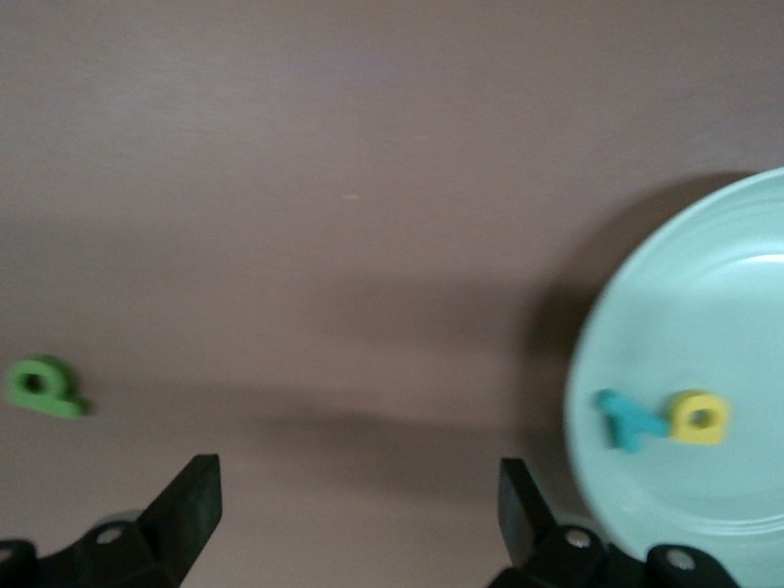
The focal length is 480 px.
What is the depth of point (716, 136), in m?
0.207
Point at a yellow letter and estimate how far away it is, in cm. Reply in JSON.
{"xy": [701, 418], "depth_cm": 22.3}
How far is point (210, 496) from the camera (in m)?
0.142
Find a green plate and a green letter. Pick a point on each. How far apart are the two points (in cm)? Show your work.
Green plate: at (686, 283), depth ≈ 21.2 cm
Green letter: at (45, 388), depth ≈ 22.0 cm
Offset across the image ≈ 29.9 cm
Depth offset = 22.0 − 21.2 = 0.8 cm
Total distance = √(offset across the image² + depth offset²) = √(29.9² + 0.8²) = 29.9 cm
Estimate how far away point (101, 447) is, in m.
0.229
